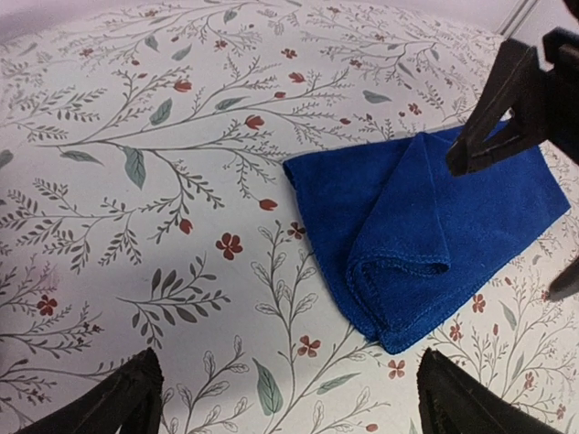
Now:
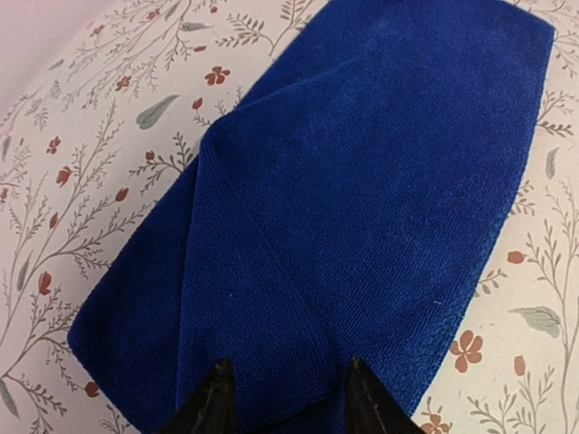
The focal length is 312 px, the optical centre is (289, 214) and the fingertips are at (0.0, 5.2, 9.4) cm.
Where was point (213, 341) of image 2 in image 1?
[394, 217]
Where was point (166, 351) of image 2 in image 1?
[355, 210]
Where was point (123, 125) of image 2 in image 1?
[353, 87]
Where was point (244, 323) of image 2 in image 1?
[413, 219]
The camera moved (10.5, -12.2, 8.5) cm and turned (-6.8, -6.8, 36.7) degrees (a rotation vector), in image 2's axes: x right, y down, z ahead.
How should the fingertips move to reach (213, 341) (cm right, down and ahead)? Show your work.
Same point in image 1: (394, 217)
Lens distortion: large, but it mostly cancels out here
With the camera's turn undone = (394, 217) rotated by (6.8, 6.8, -36.7) degrees = (404, 102)
Parallax in y = 102 - 341 = -239 px
Pixels from centre = 102 - 214 = -112 px
Depth = (focal length * move down - pixels from centre * move ahead) / parallax = (312 * (-12.2) - (-112) * 8.5) / (-239) = (-3806.4 - (-952)) / (-239) = -2854.4 / (-239) = 11.9 cm
Right of the camera ≈ -3.1 cm
Down from the camera ≈ 5.3 cm
From the fingertips = (right, down, depth) - fingertips = (-3.1, 5.3, 11.9) - (0.0, 5.2, 9.4) = (-3.1, 0.1, 2.5) cm
Between the fingers? no
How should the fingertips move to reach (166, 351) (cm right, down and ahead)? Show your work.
Same point in image 1: (355, 210)
Lens distortion: too large to triangulate
Depth by eye ≈ 12.2 cm
Right of the camera ≈ -5.4 cm
Down from the camera ≈ 6.0 cm
From the fingertips = (right, down, depth) - fingertips = (-5.4, 6.0, 12.2) - (0.0, 5.2, 9.4) = (-5.4, 0.8, 2.8) cm
Between the fingers? no
